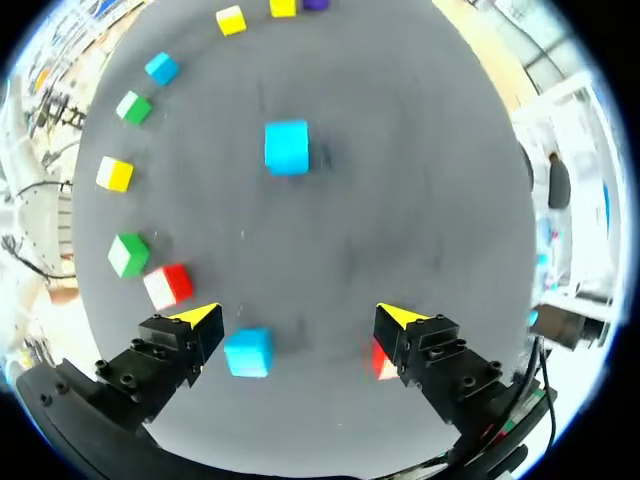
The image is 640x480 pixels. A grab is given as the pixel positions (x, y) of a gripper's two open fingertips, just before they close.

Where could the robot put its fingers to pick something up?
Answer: [[258, 155], [322, 153]]

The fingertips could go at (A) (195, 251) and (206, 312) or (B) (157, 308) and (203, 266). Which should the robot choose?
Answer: B

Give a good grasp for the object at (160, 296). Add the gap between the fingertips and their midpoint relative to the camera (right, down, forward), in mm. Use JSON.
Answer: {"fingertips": [[170, 255], [183, 312]], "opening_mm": 53, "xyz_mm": [-115, 46, 157]}

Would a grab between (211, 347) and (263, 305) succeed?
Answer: No

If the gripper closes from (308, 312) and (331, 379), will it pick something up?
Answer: No

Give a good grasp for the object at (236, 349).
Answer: [[227, 363], [283, 326]]

